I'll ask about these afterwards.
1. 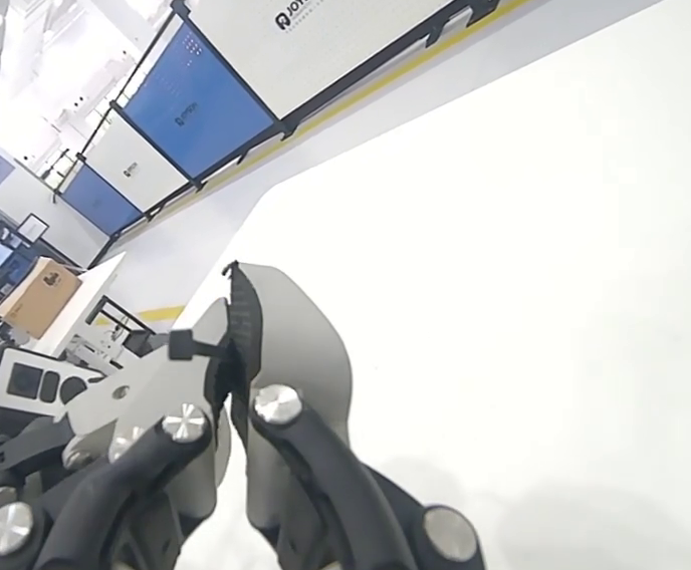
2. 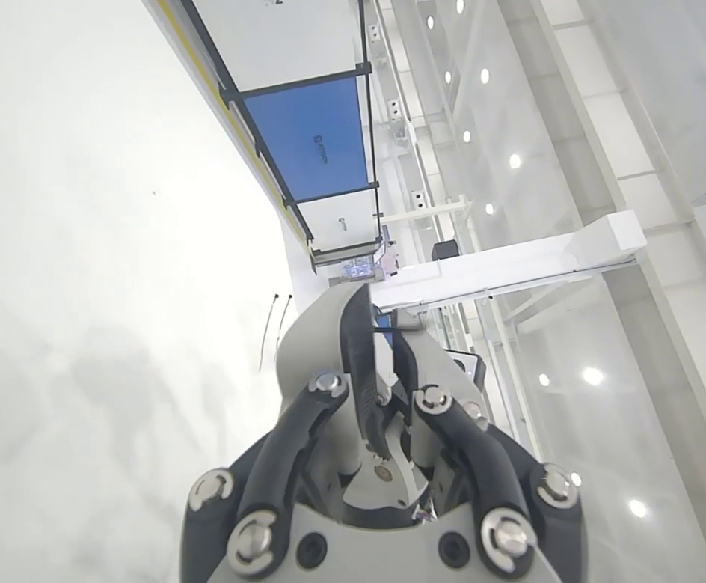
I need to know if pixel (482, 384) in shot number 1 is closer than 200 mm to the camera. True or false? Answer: false
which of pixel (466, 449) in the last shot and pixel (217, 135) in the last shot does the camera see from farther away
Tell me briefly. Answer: Pixel (217, 135) in the last shot is the farther one.
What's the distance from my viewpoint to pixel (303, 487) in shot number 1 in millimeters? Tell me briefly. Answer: Estimated at 78 mm.
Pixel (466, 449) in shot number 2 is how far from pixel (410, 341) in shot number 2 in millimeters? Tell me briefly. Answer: Approximately 42 mm.
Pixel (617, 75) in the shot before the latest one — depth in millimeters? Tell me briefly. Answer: I'd say 342 mm.
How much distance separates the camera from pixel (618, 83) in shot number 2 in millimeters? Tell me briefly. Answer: Close to 2753 mm.
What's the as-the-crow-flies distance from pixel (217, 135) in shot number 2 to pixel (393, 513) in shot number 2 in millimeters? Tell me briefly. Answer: About 476 mm.
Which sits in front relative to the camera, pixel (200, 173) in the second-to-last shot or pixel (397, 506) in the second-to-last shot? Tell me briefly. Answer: Going with pixel (397, 506) in the second-to-last shot.
